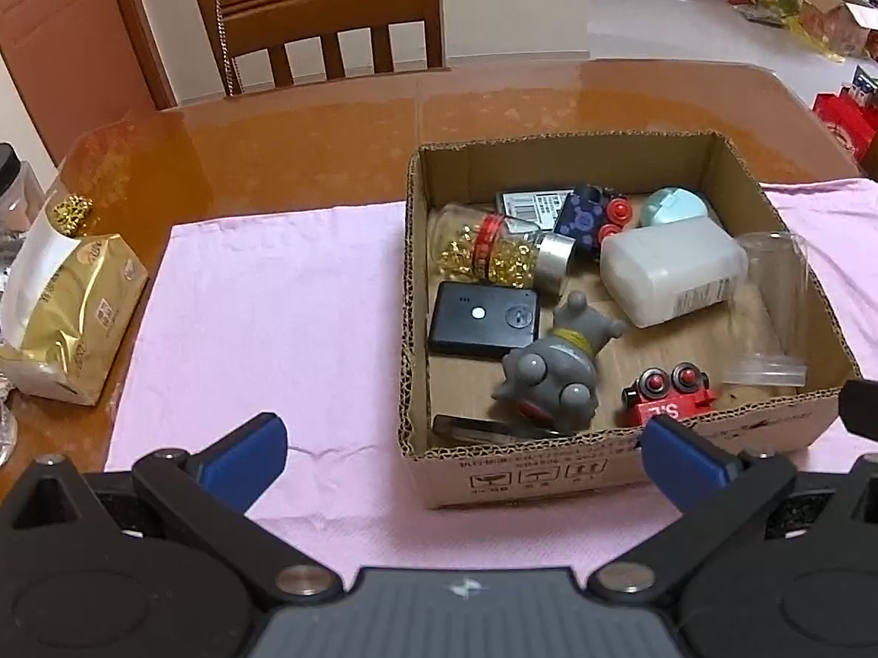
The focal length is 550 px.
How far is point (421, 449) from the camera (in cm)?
26.4
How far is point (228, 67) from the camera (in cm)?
74.3
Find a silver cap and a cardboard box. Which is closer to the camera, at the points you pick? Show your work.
Silver cap: pixel (554, 248), depth ≈ 34.2 cm
Cardboard box: pixel (448, 473), depth ≈ 24.5 cm
Comparison: 24.5 < 34.2
Closer: cardboard box
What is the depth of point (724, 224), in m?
0.402
